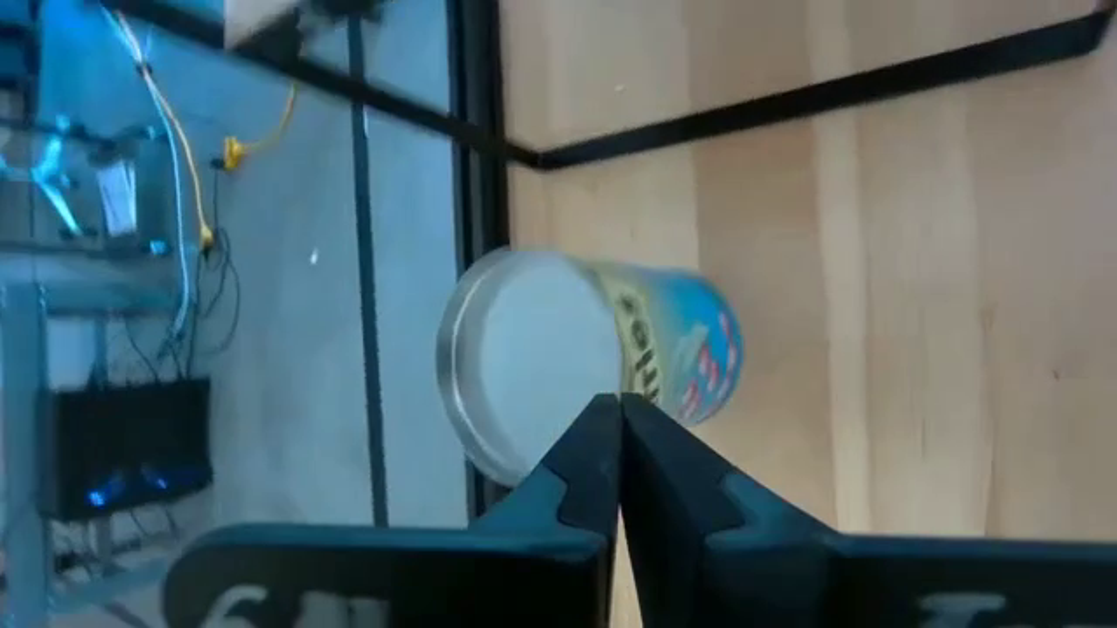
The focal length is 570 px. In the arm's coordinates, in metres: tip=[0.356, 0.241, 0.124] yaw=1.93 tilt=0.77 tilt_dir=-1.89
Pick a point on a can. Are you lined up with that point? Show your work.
Can: pixel (568, 330)
Going straight down, the gripper lands at: (796, 398)
Offset right in the picture ≈ -0.035 m
Offset up in the picture ≈ 0.022 m
Picture right, in the arm's axes = (cos(yaw), sin(yaw)) = (cos(1.93), sin(1.93)) = (-0.352, 0.936)
Picture up, in the arm's axes = (-sin(yaw), cos(yaw)) = (-0.936, -0.352)
Move = offset right * picture right + offset up * picture up = -0.035 * (-0.352, 0.936) + 0.022 * (-0.936, -0.352) = (-0.008, -0.041) m
New position = tip + move = (0.356, 0.241) + (-0.008, -0.041) = (0.348, 0.200) m
Length of the move = sqrt((-0.008)^2 + (-0.041)^2) = 0.042 m
Lined up (within 0.02 m)? 0.042 >= 0.02, so no
